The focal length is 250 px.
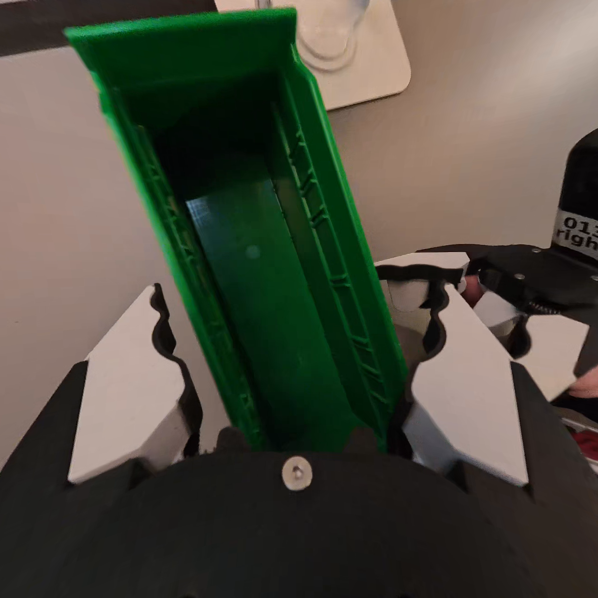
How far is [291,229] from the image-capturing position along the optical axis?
22.0 cm

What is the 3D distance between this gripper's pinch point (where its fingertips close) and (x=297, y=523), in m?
0.121

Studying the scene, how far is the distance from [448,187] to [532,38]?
28.7cm

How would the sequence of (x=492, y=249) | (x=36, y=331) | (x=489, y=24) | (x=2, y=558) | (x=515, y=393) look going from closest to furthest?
(x=2, y=558), (x=515, y=393), (x=492, y=249), (x=36, y=331), (x=489, y=24)

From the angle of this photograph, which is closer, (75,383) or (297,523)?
(297,523)

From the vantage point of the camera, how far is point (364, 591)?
0.036 m

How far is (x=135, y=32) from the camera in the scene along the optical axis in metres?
0.109

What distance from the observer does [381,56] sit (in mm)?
332

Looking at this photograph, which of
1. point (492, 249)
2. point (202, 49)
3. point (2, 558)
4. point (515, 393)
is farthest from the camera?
point (492, 249)

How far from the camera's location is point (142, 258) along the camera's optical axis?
276 mm

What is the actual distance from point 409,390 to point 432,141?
411 millimetres

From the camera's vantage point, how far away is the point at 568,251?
0.592ft

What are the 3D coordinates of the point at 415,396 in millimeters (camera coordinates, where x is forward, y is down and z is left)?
(68, 26, -31)

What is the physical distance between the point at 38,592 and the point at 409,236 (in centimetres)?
39.1

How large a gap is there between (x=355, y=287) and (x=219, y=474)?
0.132 metres

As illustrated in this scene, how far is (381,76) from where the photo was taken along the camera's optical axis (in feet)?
1.091

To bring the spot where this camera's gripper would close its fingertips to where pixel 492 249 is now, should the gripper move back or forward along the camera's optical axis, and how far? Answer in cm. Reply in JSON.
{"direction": "forward", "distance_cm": 5.4}

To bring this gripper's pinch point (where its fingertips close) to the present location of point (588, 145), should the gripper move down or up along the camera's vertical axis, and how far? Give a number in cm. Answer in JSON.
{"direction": "up", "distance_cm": 6.8}

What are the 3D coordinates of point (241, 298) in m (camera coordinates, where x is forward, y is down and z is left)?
(0.218, -0.001, 0.050)

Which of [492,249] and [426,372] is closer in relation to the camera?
[426,372]

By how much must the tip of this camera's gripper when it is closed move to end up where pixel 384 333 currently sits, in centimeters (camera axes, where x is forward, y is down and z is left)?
(0.1, 3.7, -5.2)

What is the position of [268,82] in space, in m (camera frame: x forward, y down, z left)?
(0.159, -0.138, 0.019)

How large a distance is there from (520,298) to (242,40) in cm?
22.8

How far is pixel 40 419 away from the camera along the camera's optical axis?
0.063 m

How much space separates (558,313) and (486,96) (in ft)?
1.312

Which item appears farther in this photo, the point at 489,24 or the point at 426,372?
the point at 489,24

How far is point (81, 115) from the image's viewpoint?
26.0cm
